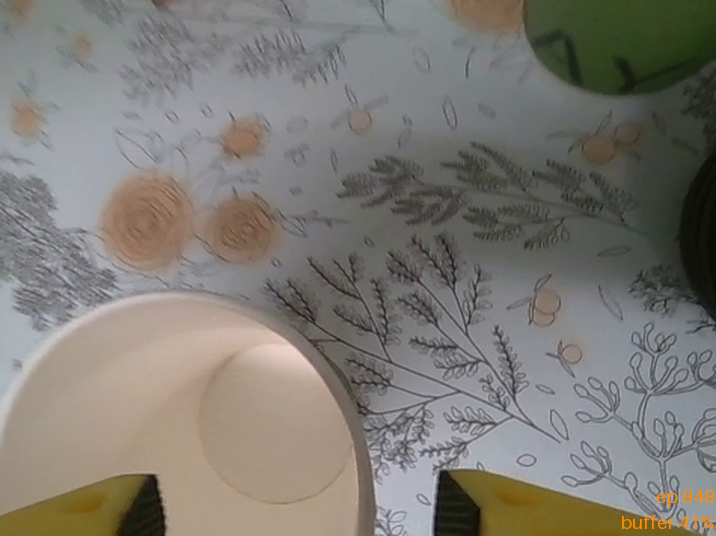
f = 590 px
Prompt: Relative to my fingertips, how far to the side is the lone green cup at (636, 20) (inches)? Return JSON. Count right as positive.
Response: {"right_in": 3.5}

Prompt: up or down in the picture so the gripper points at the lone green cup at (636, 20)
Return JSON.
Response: {"result": "up"}

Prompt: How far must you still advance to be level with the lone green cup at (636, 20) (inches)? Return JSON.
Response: {"result_in": 3.8}

